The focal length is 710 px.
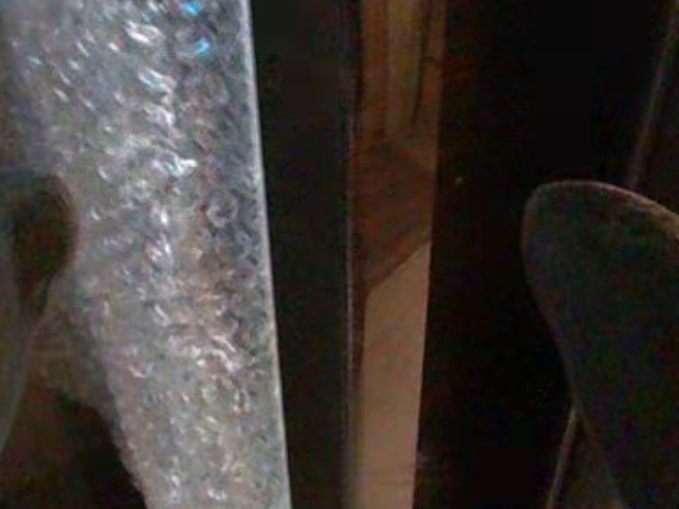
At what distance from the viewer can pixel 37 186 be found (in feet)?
0.274

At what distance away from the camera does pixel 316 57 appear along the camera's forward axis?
114 mm

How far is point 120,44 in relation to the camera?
0.132 meters

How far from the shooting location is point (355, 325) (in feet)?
0.468

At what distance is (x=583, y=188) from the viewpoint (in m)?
0.096

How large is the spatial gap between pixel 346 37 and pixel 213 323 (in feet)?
0.271

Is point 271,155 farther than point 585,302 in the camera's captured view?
Yes

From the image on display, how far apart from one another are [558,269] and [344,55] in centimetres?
4.6

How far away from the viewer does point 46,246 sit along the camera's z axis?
0.084m

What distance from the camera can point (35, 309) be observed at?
8.1 centimetres

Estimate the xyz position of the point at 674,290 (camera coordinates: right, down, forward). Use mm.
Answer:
(34, 3, 77)

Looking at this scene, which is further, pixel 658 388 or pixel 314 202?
pixel 314 202

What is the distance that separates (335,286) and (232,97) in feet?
0.134

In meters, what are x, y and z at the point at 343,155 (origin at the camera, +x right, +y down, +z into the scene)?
(0.000, -0.017, 0.122)

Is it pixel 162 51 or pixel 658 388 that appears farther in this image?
pixel 162 51

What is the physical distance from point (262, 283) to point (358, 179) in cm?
3.9

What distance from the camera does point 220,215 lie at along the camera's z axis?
145mm

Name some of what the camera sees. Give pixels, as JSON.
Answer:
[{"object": "bubble wrap", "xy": [132, 127]}]
